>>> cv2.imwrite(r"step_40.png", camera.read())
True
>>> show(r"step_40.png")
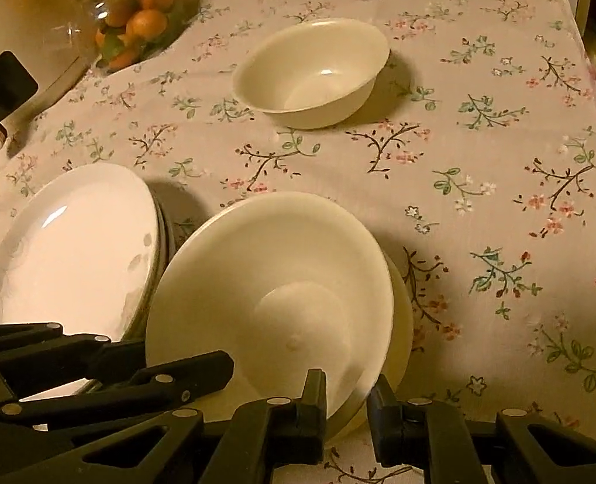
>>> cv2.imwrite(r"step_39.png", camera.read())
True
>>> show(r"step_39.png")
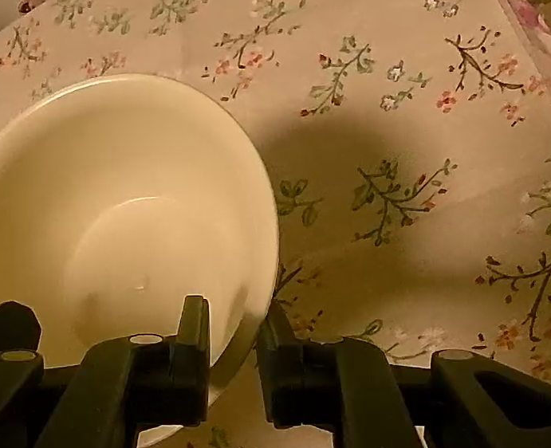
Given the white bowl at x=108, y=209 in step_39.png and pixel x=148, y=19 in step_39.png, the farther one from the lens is pixel x=148, y=19 in step_39.png.
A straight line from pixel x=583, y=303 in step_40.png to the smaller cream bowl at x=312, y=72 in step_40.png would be 26.9 cm long.
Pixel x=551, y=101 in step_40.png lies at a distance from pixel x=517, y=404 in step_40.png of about 22.4 cm.
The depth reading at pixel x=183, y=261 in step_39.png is 18.2 cm.
